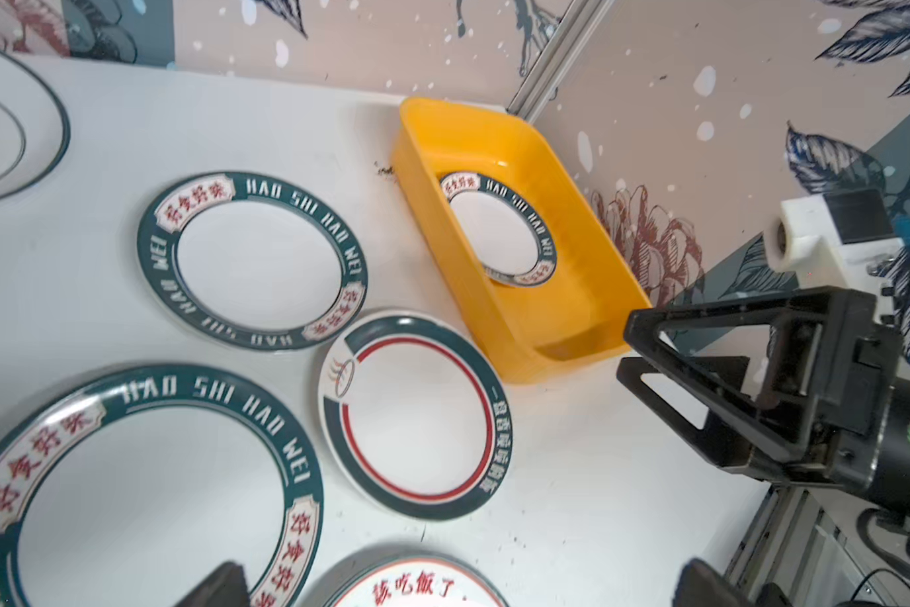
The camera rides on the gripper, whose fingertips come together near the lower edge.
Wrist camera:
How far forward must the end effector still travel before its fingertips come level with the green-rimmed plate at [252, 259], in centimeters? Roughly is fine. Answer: 31 centimeters.
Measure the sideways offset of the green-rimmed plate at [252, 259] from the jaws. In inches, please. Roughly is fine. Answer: Left: 7 inches.
